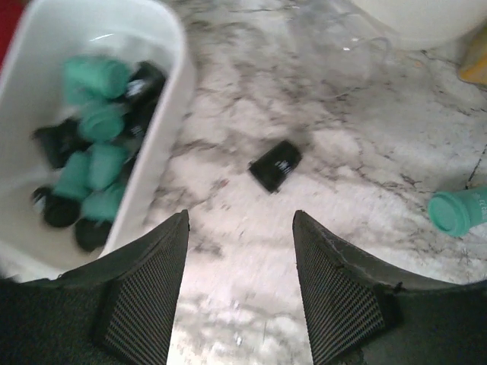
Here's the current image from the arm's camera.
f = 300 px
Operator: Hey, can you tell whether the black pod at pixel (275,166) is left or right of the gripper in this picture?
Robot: right
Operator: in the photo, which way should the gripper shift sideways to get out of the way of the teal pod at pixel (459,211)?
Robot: left
